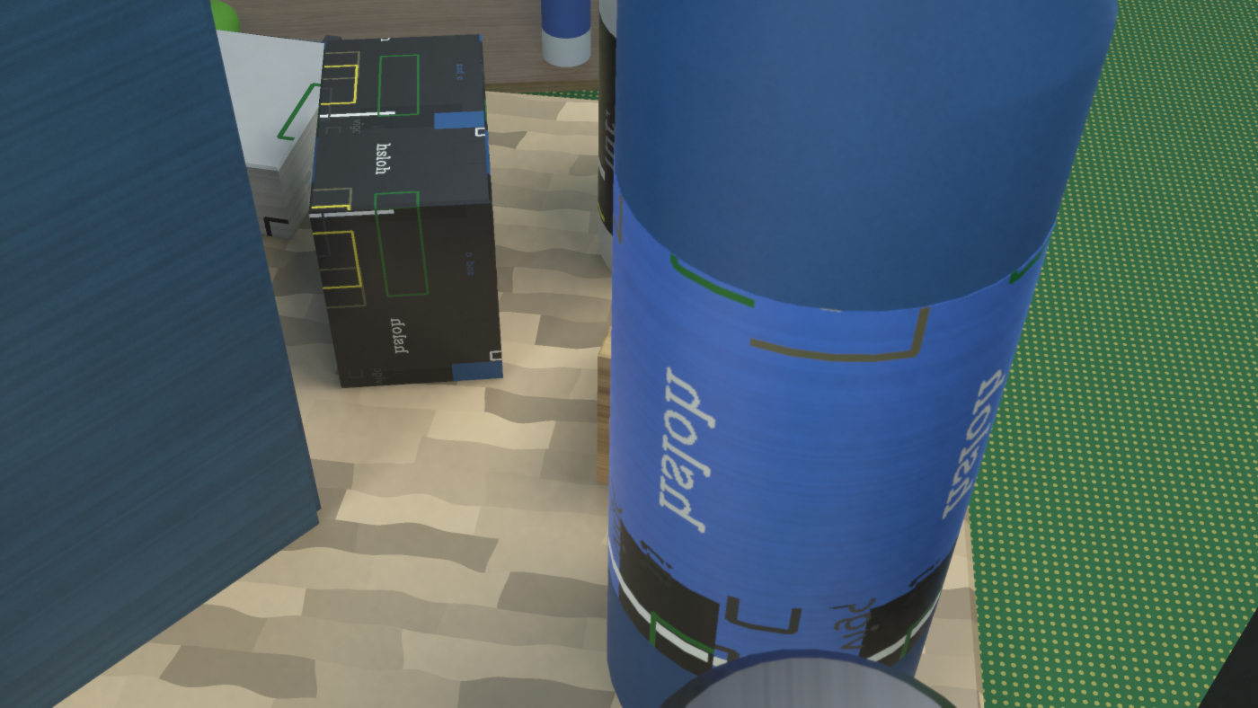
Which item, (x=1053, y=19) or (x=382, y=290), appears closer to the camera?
(x=1053, y=19)

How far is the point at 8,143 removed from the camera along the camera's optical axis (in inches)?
9.44

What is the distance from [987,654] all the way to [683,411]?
93.1 cm

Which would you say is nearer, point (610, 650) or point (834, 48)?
point (834, 48)

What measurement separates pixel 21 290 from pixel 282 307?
167 millimetres

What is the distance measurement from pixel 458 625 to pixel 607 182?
0.147 meters

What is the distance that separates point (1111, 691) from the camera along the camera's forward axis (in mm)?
1072

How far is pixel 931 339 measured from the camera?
0.214 m

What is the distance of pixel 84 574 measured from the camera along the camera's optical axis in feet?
1.013

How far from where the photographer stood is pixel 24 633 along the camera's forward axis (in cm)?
30.4

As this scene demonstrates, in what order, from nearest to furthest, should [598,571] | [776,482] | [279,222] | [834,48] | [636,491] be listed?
[834,48], [776,482], [636,491], [598,571], [279,222]

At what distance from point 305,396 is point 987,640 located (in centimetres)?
83.5

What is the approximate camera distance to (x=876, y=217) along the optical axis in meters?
0.194

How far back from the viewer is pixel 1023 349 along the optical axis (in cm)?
134.6

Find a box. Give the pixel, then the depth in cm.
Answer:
(406, 211), 35.6 cm

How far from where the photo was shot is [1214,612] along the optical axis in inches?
44.41

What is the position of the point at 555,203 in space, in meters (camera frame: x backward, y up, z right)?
(-0.464, 0.051, -0.025)

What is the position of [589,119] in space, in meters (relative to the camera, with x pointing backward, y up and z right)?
(-0.500, 0.086, -0.015)
